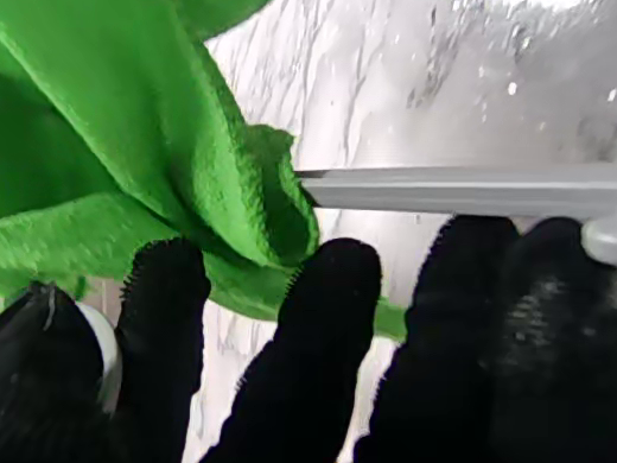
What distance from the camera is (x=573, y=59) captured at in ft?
0.710

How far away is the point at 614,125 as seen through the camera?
0.656 feet

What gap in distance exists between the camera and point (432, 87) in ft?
0.921

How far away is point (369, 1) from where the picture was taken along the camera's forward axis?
340mm

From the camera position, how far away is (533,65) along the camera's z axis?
230 mm

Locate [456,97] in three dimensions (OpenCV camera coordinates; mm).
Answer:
(56, -53, 267)

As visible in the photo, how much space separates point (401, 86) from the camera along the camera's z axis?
304 mm

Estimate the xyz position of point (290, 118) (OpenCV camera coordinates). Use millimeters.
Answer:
(-14, -73, 417)

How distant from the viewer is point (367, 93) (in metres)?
0.331

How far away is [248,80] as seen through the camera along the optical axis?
503 millimetres

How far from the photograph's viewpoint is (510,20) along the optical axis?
244mm
